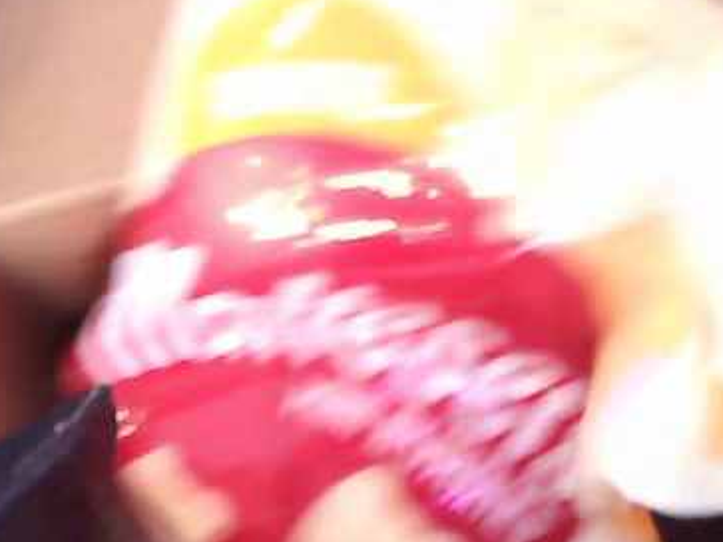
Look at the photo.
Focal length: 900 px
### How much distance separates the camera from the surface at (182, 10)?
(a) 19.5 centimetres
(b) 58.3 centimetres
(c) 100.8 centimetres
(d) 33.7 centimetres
a

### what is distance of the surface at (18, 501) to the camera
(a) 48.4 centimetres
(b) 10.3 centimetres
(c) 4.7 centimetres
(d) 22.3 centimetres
b

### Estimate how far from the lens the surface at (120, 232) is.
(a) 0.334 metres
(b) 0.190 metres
b

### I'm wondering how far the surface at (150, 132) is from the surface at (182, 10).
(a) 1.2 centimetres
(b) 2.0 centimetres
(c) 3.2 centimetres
c

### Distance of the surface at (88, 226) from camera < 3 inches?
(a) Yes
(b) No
b

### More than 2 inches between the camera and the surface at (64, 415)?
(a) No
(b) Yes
b

